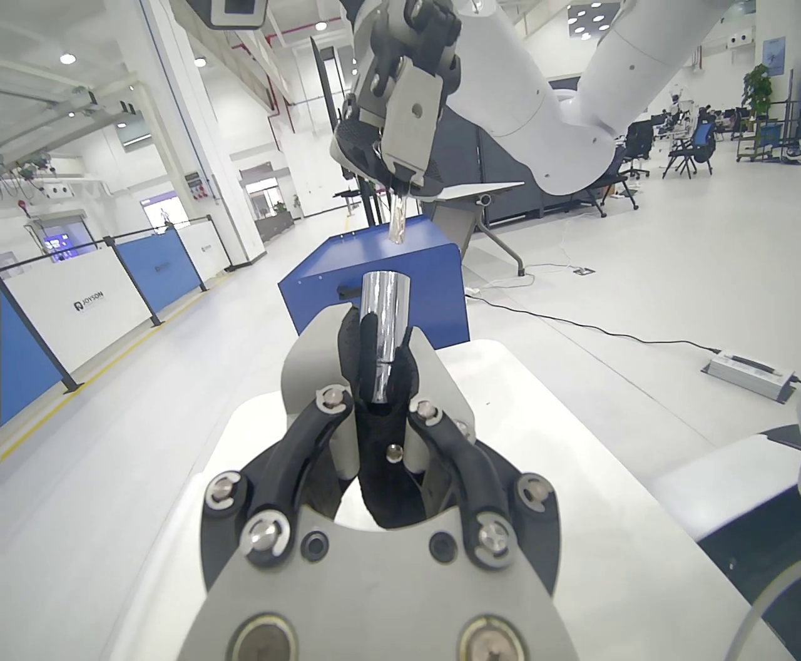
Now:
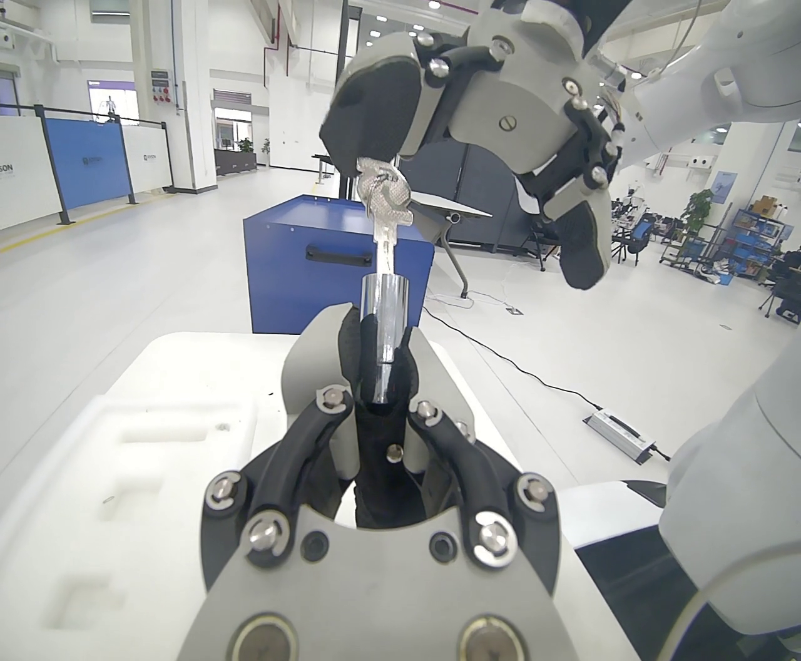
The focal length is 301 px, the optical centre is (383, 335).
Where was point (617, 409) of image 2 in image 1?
[738, 348]
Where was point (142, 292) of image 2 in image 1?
[229, 363]
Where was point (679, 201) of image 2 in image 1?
[733, 88]
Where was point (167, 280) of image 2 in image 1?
[246, 347]
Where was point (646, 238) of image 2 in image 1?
[711, 140]
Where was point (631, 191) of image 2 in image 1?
[675, 98]
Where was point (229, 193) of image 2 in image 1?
[278, 254]
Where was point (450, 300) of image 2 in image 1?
[508, 283]
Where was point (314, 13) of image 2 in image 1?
[298, 68]
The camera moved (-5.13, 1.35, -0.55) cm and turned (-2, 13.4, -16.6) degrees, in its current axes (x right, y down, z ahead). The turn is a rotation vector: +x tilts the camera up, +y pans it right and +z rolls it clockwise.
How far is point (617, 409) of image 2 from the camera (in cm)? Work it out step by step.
Same point in image 1: (738, 348)
Lens distortion: too large to triangulate
Depth by eye ≈ 160.9 cm
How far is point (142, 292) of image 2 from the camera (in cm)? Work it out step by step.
Same point in image 1: (229, 363)
Lens distortion: too large to triangulate
Depth by eye ≈ 196.4 cm
